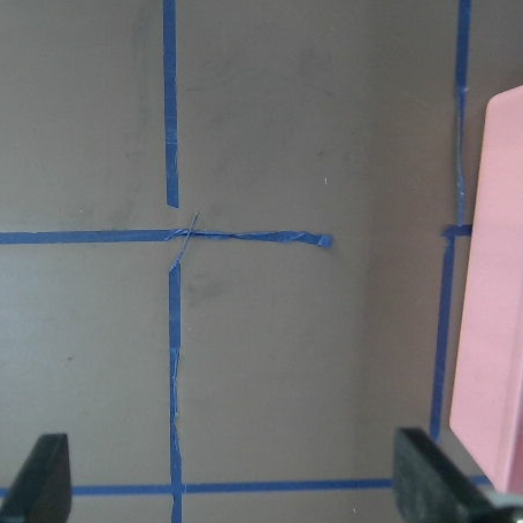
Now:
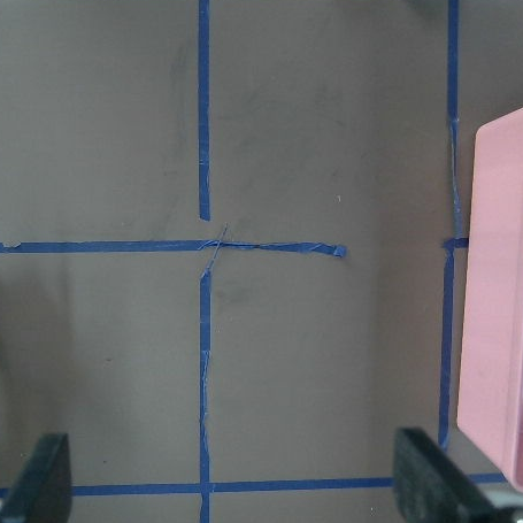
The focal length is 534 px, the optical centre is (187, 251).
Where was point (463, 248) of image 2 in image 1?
[466, 237]
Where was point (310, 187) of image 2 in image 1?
[293, 169]
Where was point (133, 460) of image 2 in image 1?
[100, 461]
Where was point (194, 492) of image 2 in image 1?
[165, 494]
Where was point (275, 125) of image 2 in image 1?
[253, 97]
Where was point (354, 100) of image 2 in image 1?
[345, 66]
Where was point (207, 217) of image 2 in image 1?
[175, 204]
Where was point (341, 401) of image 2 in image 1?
[324, 402]
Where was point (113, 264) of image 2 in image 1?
[71, 257]
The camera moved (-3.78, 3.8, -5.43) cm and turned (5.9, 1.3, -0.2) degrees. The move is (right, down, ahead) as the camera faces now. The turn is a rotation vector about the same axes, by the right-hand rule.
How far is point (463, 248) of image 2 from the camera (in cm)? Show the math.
Match in image 1: (466, 237)
Lens distortion: small
Without the rotation = (466, 237) rotated by (-5.9, -1.3, 0.2) degrees = (451, 293)
Parallax in y = 293 − 248 = 45 px
Pixels from centre = 293 − 251 = 42 px
Depth = (focal length × move down − pixels from centre × move ahead) / parallax = (534 × 3.8 − 42 × (-5.43)) / 45 = (2029.2 − (-228.06)) / 45 = 2257.26 / 45 = 50.2 cm
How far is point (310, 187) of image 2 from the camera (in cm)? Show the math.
Match in image 1: (293, 169)
Lens distortion: small
Without the rotation = (293, 169) rotated by (-5.9, -1.3, 0.2) degrees = (280, 225)
Parallax in y = 225 − 187 = 38 px
Pixels from centre = 225 − 251 = -26 px
Depth = (focal length × move down − pixels from centre × move ahead) / parallax = (534 × 3.8 − (-26) × (-5.43)) / 38 = (2029.2 − 141.18) / 38 = 1888.02 / 38 = 49.7 cm
